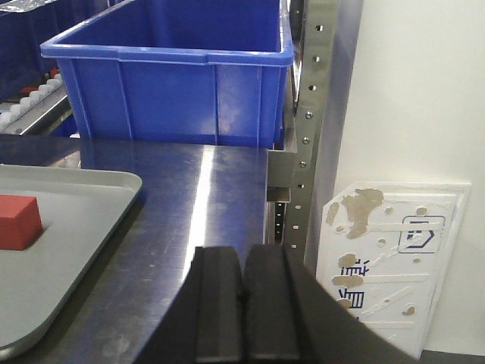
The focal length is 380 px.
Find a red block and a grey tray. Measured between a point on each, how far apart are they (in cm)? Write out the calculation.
Red block: at (20, 225), depth ≈ 32.1 cm
Grey tray: at (83, 202), depth ≈ 39.9 cm
Gap across the image ≈ 2.3 cm
Depth gap = 39.9 - 32.1 = 7.8 cm
Total distance = √(gap across the image² + depth gap²) = √(2.3² + 7.8²) = 8.1 cm
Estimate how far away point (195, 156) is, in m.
0.526
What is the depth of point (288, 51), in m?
0.501
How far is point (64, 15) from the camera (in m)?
0.891
